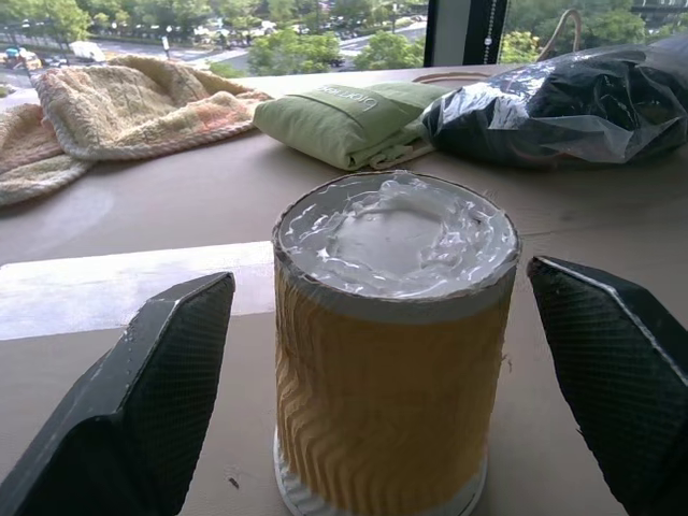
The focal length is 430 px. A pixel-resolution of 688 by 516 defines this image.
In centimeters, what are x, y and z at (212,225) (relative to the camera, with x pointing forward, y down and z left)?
(26.7, -2.3, 8.4)

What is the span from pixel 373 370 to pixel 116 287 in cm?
17.7

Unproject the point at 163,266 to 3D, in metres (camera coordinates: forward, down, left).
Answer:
(0.229, 0.003, 0.099)

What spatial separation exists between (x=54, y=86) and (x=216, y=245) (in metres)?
0.236

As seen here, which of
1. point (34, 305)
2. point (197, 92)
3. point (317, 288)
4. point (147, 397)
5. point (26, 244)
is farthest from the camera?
point (197, 92)

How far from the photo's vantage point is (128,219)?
275 millimetres

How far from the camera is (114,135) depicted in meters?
0.335

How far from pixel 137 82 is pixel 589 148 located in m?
0.388

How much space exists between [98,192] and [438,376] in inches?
12.15

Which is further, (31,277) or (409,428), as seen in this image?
(31,277)

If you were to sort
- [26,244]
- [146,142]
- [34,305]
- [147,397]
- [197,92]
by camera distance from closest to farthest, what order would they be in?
[147,397] < [34,305] < [26,244] < [146,142] < [197,92]

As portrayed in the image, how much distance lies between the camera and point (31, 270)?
0.227 metres

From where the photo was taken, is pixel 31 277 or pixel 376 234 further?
pixel 31 277

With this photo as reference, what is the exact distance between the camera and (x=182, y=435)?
0.228 ft

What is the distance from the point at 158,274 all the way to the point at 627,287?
210 mm

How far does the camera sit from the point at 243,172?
338 mm

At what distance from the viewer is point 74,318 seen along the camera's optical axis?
193 mm

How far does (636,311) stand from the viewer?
0.067m

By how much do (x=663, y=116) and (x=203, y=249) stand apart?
0.318 metres

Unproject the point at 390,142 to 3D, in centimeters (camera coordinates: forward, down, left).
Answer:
(32.0, -9.0, -3.4)

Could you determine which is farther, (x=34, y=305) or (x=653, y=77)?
(x=653, y=77)

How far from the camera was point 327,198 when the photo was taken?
10.5cm

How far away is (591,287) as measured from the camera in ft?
0.253
